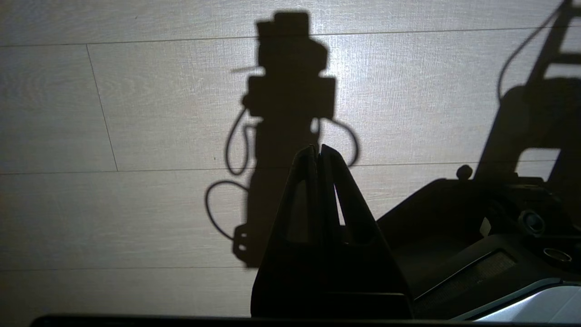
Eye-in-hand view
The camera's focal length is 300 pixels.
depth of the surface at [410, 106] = 44.7 centimetres
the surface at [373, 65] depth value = 42.6 centimetres
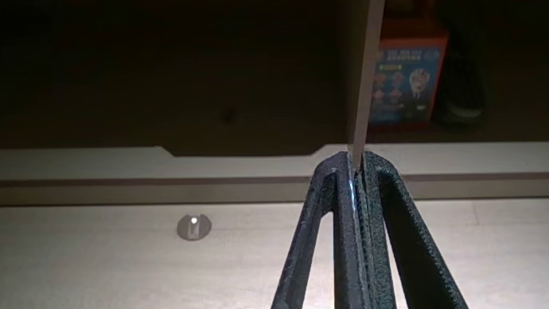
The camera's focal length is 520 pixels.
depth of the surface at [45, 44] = 115.2 centimetres
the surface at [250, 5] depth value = 122.6 centimetres
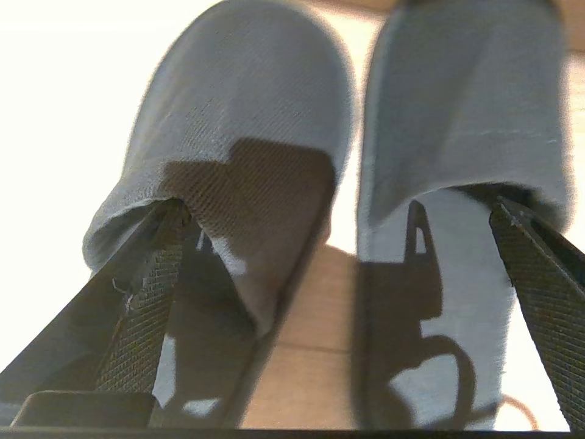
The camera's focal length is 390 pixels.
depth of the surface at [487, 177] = 15.8 centimetres
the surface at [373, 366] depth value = 19.1 centimetres
